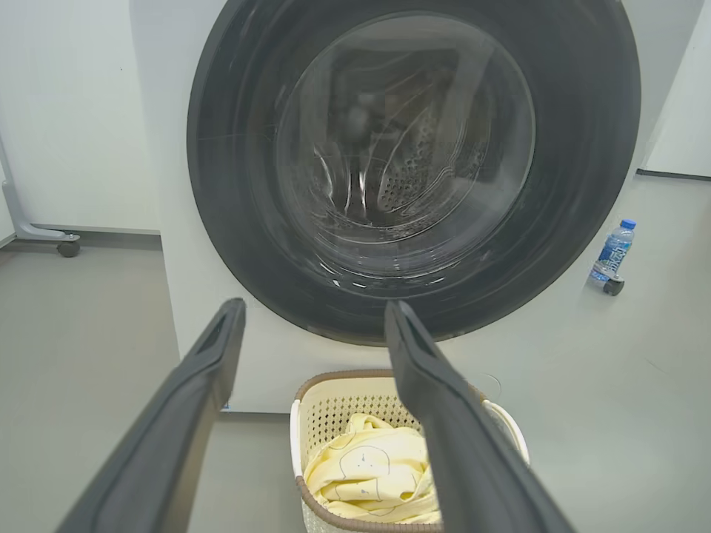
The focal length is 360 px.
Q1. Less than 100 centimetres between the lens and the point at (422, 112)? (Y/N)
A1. Y

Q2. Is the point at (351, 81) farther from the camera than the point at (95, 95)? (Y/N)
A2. N

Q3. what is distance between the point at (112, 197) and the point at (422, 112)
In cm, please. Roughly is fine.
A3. 102

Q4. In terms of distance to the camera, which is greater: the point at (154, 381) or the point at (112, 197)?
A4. point at (112, 197)

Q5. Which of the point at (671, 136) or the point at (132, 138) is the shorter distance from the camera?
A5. point at (132, 138)

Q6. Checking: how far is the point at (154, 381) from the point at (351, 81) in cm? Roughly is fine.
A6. 64

